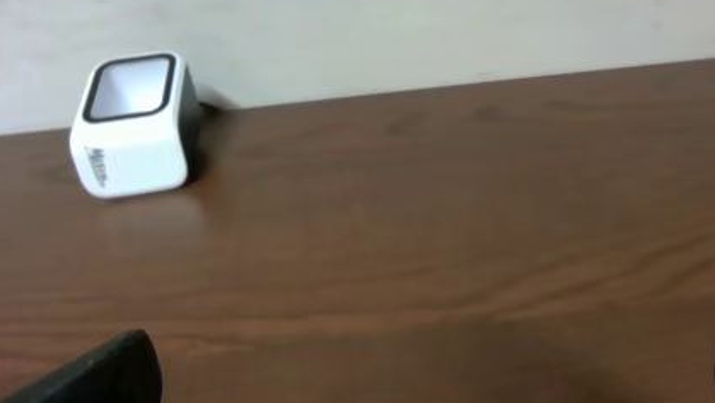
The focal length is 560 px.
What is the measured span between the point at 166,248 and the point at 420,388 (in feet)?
0.759

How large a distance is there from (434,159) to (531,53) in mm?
194

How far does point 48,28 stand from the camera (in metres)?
0.579

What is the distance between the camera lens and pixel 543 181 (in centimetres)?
42.4

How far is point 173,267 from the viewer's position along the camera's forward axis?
1.345 feet

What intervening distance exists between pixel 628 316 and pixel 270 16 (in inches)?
17.13

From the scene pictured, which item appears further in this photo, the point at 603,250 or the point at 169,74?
the point at 169,74

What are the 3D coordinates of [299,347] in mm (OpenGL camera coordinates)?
(-32, -83, -329)

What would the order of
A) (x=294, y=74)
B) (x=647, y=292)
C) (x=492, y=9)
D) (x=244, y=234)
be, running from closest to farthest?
(x=647, y=292) → (x=244, y=234) → (x=492, y=9) → (x=294, y=74)

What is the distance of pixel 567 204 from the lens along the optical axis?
39.6cm

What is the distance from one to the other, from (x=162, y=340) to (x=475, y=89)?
395mm

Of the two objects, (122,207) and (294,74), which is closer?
(122,207)

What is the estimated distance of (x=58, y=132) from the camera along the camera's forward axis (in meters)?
0.647

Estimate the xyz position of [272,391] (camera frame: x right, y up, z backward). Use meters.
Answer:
(-0.044, -0.100, -0.306)

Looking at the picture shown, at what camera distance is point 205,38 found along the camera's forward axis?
57.8cm

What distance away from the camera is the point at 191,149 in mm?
526

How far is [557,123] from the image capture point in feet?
1.638

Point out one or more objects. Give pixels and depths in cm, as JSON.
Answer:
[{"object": "white scanner", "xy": [135, 125], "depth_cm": 46.6}]
